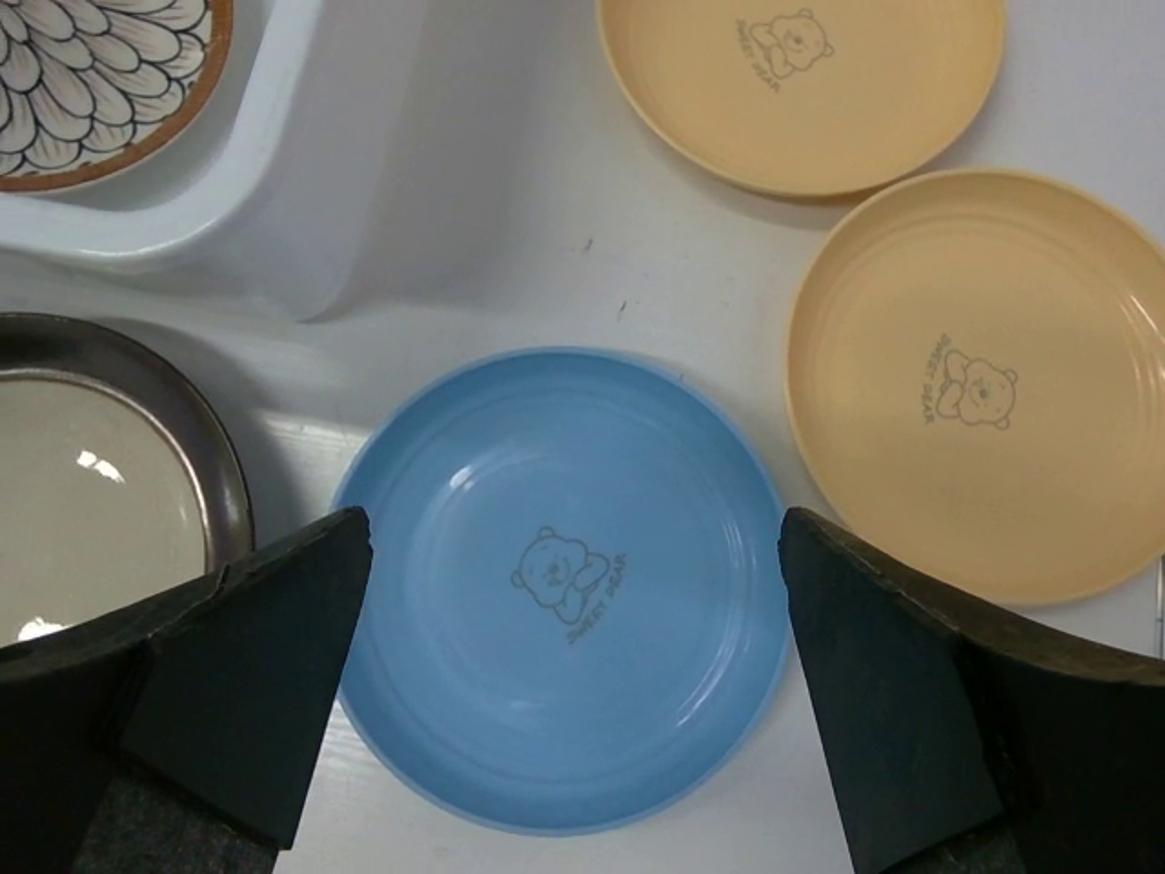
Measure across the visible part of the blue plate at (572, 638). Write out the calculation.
Actual span ~ 20.2 cm
Opposite edges: (559, 350), (568, 832)
Span in pixels = sqrt((568 - 559)**2 + (832 - 350)**2) = 482 px
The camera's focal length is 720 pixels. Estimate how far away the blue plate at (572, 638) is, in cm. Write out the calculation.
Distance from the camera = focal length * actual span / span in pixels = 720 * 20.2 / 482 = 30.2 cm
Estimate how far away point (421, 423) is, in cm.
31.4
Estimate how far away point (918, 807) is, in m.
0.09
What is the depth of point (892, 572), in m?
0.10
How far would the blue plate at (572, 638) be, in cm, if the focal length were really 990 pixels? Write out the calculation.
Distance from the camera = focal length * actual span / span in pixels = 990 * 20.2 / 482 = 41.5 cm
